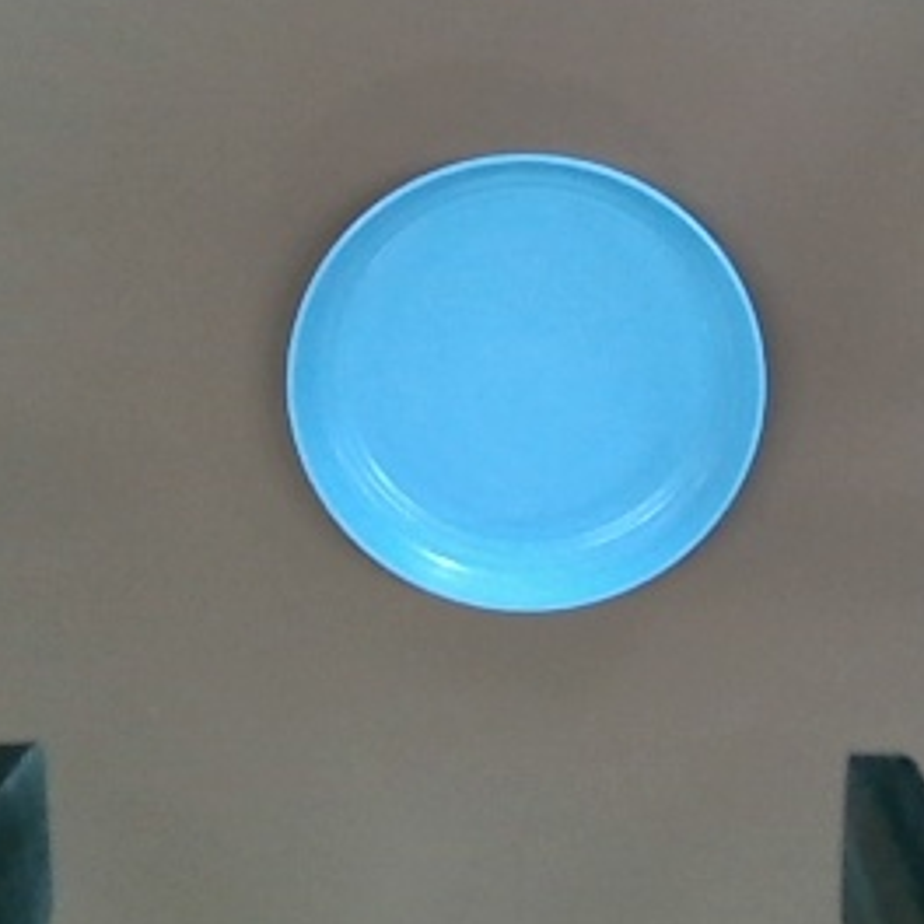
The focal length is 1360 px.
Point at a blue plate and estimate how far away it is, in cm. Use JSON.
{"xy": [526, 355], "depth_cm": 58.0}
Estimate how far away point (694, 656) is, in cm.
61.5
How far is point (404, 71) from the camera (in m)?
0.557
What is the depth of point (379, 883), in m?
0.644
